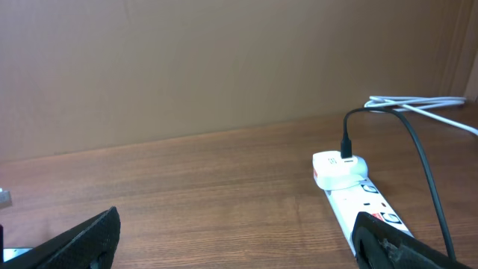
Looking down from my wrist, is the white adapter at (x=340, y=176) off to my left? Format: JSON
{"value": false}
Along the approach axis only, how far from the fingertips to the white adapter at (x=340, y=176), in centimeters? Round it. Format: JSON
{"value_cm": 20}
